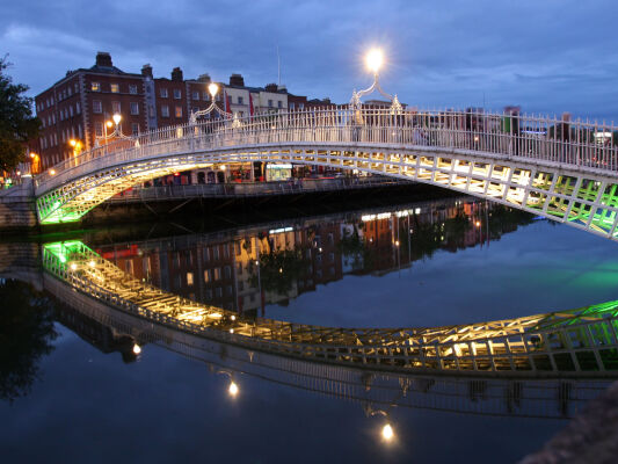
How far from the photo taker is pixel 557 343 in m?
7.20

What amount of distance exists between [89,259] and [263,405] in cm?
1424

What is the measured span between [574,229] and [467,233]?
14.1 ft

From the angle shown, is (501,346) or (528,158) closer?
(501,346)

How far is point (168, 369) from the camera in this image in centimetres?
742

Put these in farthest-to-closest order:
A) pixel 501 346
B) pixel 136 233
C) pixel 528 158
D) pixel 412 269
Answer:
pixel 136 233 → pixel 412 269 → pixel 528 158 → pixel 501 346

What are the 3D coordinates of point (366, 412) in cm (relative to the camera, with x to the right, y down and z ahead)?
(63, 194, 555)

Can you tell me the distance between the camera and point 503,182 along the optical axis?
11.2 m

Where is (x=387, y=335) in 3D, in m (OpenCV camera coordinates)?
(1.26, 1.66, 8.25)

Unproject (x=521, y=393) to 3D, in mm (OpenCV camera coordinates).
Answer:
(2353, 1793, 5669)

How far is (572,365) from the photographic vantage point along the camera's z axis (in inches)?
253

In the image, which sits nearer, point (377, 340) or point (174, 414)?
point (174, 414)

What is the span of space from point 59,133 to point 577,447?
5001 centimetres

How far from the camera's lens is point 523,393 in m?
5.66

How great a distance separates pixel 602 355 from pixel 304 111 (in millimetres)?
9834

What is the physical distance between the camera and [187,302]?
11.4 metres

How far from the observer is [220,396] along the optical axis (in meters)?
6.32

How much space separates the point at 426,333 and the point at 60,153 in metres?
45.1

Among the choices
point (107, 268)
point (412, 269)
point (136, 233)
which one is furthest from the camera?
point (136, 233)

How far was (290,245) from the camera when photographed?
1951 centimetres

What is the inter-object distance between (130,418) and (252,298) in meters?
5.62

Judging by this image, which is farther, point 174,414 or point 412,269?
point 412,269

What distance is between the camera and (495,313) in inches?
360
